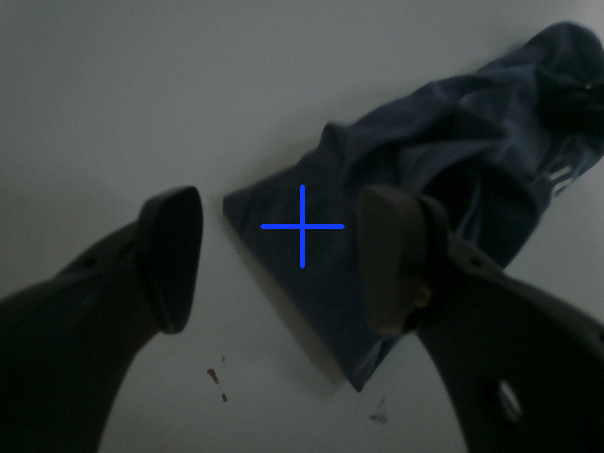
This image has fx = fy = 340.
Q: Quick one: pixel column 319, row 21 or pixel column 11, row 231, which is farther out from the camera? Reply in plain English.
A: Pixel column 319, row 21 is the farther one.
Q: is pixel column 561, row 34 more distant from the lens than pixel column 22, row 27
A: Yes
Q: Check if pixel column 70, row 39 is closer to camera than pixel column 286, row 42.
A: Yes
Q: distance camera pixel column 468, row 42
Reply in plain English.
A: It's roughly 33.9 centimeters from the lens.
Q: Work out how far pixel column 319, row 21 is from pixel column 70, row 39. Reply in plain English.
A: I get 18.5 centimeters.
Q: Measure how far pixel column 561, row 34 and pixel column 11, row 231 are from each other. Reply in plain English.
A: Roughly 49.9 centimeters.
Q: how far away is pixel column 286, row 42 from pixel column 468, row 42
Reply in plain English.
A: Looks like 19.0 centimeters.
